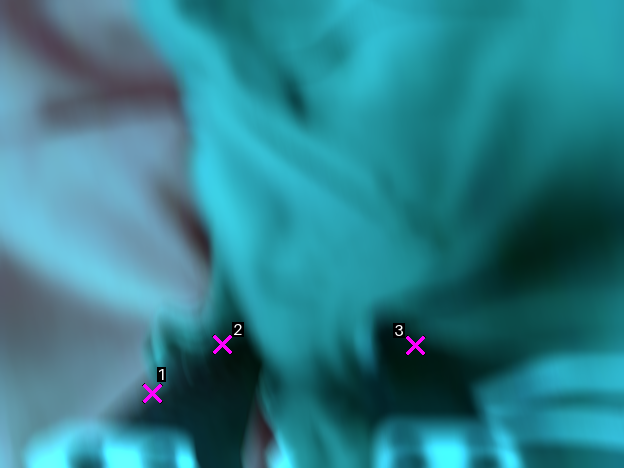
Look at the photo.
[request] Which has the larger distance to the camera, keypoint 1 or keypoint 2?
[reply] keypoint 2
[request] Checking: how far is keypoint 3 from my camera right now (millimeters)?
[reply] 106
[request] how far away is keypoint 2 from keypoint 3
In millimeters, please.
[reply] 47
